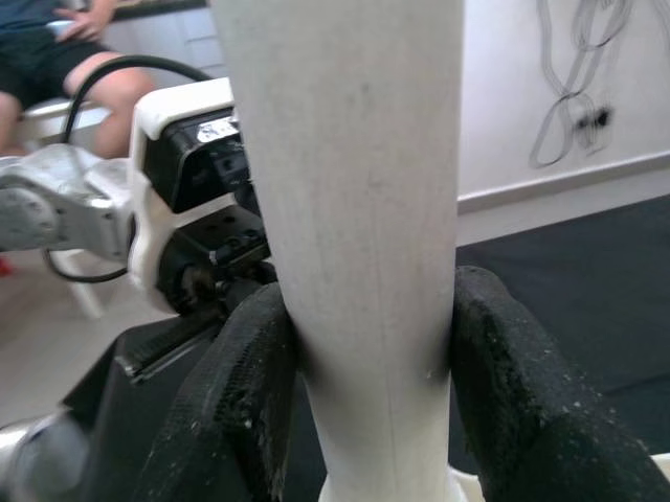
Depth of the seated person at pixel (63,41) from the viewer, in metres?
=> Its depth is about 1.024 m.
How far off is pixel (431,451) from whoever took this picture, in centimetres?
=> Maybe 9.8 cm.
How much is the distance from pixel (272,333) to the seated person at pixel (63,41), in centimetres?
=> Looks like 124.7 cm.
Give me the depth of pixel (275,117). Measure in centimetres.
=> Around 6.0 cm.
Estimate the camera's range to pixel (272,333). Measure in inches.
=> Roughly 3.0 in from the viewpoint.
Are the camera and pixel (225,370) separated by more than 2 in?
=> Yep.
